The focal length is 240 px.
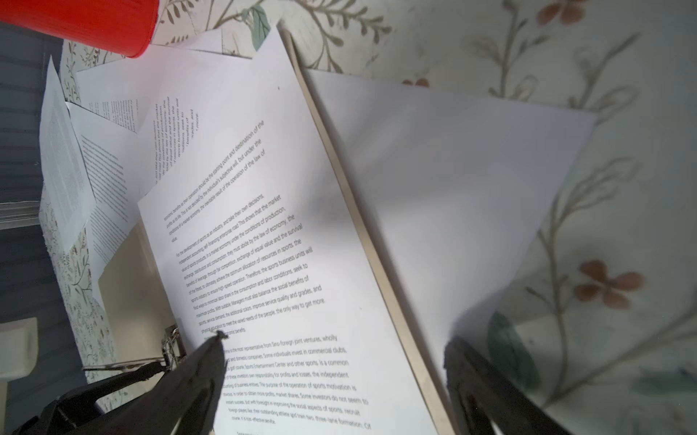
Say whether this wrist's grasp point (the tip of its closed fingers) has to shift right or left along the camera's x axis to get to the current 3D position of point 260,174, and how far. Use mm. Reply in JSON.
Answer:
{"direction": "left", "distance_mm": 43}

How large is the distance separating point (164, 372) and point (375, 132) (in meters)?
0.296

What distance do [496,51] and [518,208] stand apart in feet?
0.154

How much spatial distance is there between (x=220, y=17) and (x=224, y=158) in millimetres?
76

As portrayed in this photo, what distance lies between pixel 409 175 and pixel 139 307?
358mm

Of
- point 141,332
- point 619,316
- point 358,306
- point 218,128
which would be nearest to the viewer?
point 619,316

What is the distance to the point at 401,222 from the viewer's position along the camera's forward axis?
10.1 centimetres

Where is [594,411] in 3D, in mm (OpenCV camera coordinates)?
(80, 58, 76)

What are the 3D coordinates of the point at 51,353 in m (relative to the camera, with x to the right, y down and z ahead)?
(-0.686, 0.320, 0.588)

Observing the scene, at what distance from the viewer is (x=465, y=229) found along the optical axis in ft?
0.290

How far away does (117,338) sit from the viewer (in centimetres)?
37.2

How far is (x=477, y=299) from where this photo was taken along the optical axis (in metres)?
0.090

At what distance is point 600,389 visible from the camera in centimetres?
7.4

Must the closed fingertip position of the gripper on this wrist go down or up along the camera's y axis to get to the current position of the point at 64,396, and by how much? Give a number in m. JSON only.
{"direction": "down", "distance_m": 0.086}

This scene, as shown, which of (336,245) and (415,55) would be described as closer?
(415,55)

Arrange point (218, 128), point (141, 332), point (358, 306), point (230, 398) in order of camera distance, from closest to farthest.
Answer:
point (358, 306)
point (218, 128)
point (230, 398)
point (141, 332)

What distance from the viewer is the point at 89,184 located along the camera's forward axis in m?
0.336

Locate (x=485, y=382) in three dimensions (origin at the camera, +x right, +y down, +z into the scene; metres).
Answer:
(0.043, 0.046, 0.070)

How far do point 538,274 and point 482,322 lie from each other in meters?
0.025

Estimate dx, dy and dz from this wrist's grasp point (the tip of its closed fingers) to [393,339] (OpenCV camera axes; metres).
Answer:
(0.027, 0.004, 0.017)

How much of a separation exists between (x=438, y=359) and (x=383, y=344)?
24mm

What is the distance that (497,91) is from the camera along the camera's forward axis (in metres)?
0.077

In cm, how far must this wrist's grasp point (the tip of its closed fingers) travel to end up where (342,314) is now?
3.2

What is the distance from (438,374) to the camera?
0.102 m

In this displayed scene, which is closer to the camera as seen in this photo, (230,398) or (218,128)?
(218,128)

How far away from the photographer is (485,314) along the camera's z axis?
0.089m

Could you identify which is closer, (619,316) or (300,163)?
(619,316)
